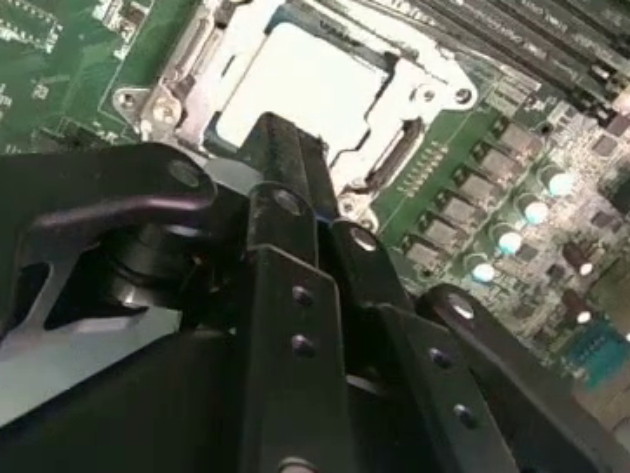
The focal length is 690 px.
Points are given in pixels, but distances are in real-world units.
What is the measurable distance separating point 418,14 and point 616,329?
0.132m

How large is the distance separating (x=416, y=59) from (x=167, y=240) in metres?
0.141

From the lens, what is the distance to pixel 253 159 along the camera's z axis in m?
0.152

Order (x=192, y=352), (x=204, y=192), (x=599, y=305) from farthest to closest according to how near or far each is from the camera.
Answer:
(x=599, y=305) → (x=204, y=192) → (x=192, y=352)

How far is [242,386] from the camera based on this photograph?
0.074 m

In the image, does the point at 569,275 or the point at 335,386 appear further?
the point at 569,275

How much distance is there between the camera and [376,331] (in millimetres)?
103

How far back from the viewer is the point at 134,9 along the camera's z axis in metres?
0.204

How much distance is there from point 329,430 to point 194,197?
50 millimetres

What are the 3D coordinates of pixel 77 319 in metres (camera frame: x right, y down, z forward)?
(-0.035, 0.012, 0.100)

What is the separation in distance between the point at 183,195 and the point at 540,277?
19.8 cm

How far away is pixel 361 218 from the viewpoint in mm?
250

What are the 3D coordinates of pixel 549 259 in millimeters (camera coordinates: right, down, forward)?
(87, 8, 270)

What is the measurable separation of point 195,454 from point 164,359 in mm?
14

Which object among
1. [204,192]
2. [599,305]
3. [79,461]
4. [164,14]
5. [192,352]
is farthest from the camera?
[599,305]

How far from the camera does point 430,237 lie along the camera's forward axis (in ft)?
0.825

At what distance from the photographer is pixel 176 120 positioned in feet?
0.716

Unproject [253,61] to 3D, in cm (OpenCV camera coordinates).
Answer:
(-1.9, -5.4, 21.0)

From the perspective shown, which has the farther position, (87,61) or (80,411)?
(87,61)

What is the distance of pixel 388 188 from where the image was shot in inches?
9.72

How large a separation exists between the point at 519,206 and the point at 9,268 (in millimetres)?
209

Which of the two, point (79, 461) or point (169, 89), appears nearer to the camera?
point (79, 461)

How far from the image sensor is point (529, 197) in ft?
0.816
